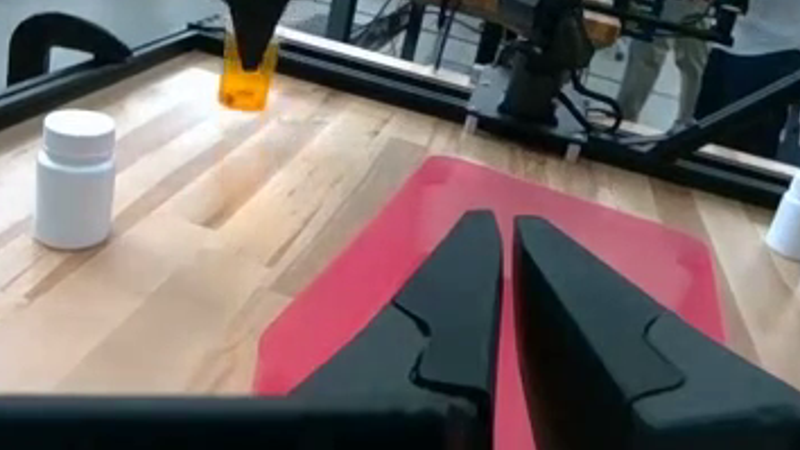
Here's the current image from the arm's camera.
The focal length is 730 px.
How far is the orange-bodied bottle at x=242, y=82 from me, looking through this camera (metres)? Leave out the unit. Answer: 0.581
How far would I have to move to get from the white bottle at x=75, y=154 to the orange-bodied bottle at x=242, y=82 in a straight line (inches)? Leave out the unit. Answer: 7.9
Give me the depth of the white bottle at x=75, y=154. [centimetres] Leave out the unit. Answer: 39.0
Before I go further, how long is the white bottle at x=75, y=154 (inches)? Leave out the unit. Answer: 3.0
